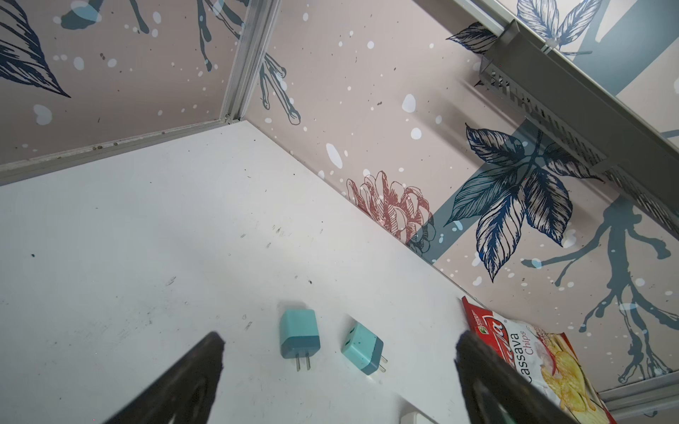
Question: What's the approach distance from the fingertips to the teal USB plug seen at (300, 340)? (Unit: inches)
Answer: 4.7 inches ahead.

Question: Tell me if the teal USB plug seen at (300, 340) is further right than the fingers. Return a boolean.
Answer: false

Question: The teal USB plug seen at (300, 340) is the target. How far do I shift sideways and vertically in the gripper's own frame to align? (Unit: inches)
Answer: It's 1.6 inches left and 6.5 inches down in the gripper's frame.

